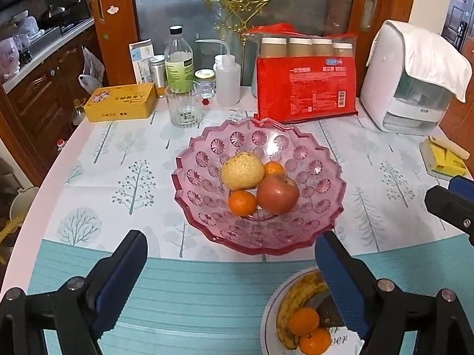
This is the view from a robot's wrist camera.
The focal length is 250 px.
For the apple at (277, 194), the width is 7 cm.
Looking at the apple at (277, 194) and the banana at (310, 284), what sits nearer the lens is the banana.
